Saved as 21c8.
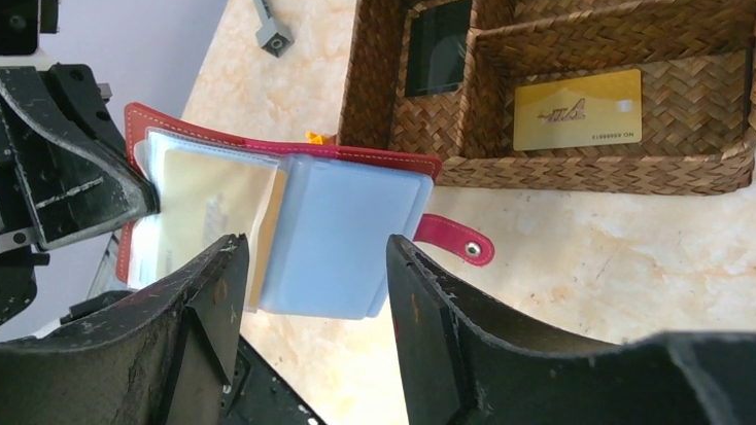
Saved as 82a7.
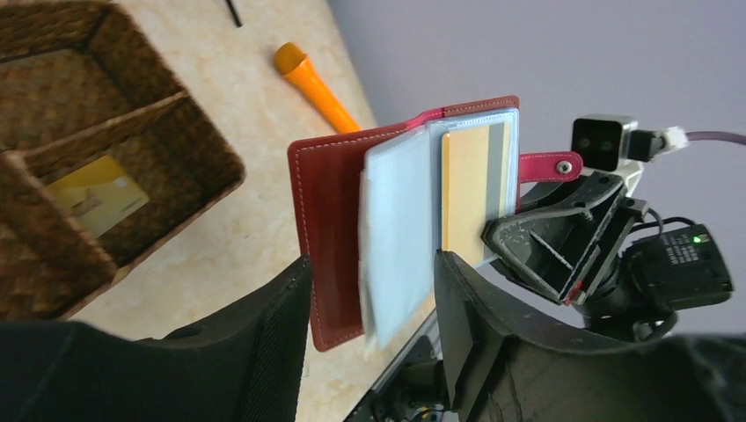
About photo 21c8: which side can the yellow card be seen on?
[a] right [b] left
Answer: a
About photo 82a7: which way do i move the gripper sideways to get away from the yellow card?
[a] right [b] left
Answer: a
